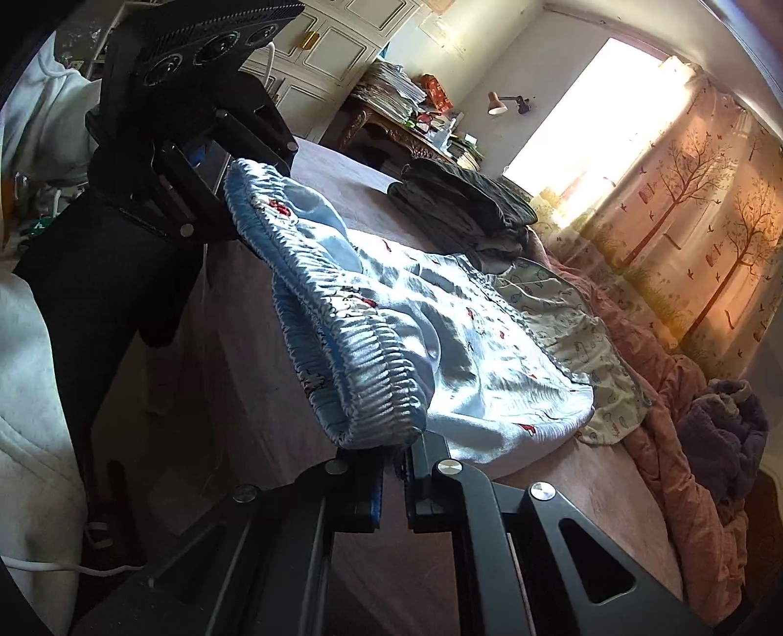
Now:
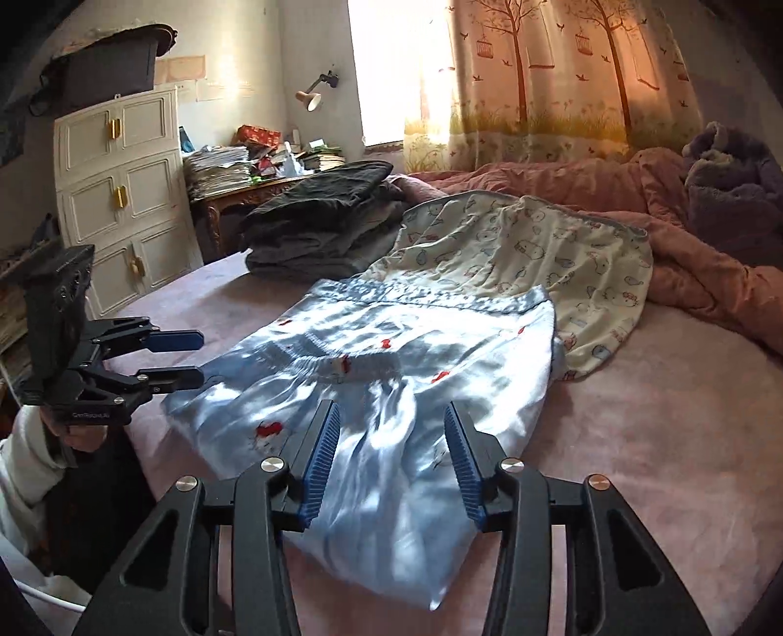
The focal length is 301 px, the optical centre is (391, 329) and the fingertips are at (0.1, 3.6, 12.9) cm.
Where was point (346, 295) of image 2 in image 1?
[476, 282]
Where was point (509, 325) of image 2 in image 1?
[565, 382]
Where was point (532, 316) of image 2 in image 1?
[579, 388]
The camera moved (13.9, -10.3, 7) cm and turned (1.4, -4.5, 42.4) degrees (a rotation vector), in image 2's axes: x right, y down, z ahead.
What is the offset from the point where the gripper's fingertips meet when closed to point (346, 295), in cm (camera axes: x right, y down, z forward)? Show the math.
Match in image 1: (476, 282)
Lens distortion: small
Without the rotation = (476, 282) rotated by (-1.4, 4.5, -42.4) degrees = (447, 234)
Parallax in x = 447 − 346 = 101 px
Pixels from centre = 447 − 391 = 56 px
Depth = (focal length × move right − pixels from centre × move ahead) / parallax = (301 × 13.9 − 56 × 7) / 101 = (4183.9 − 392) / 101 = 3791.9 / 101 = 37.5 cm
Right of the camera = (x − centre x) × depth / focal length = (346 − 391) × 37.5 / 301 = -5.6 cm
Down from the camera = (y − centre y) × depth / focal length = (295 − 329) × 37.5 / 301 = -4.2 cm
From the fingertips = (right, down, depth) − fingertips = (-5.6, -4.2, 37.5) − (0.1, 3.6, 12.9) = (-5.7, -7.8, 24.6) cm
Would closing now pinch that exact spot? no
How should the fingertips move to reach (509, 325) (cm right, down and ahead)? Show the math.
Match in image 1: (565, 382)
Lens distortion: too large to triangulate
Depth by eye ≈ 25.7 cm
Right of the camera ≈ 10.6 cm
Down from the camera ≈ -0.4 cm
From the fingertips = (right, down, depth) − fingertips = (10.6, -0.4, 25.7) − (0.1, 3.6, 12.9) = (10.5, -4.0, 12.8) cm
Would closing now pinch that exact spot? no
